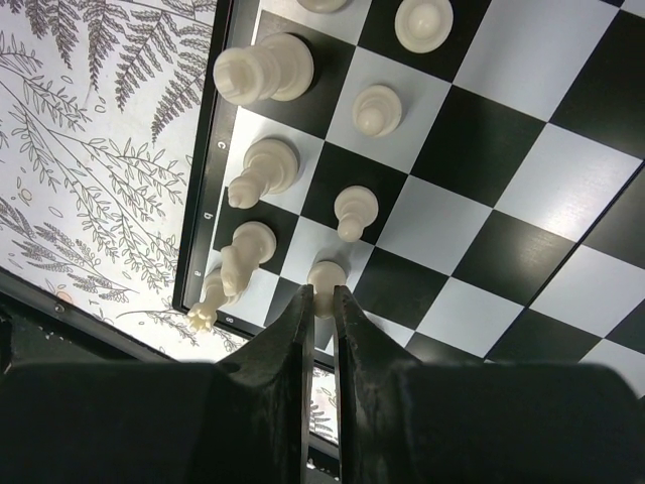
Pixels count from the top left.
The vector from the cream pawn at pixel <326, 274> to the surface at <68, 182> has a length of 13.7 centimeters.
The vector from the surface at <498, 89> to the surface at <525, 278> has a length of 7.0 centimeters.
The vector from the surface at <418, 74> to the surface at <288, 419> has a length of 10.4 centimeters.
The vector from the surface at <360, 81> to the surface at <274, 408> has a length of 10.1 centimeters.
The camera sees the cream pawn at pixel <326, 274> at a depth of 15.5 centimeters.
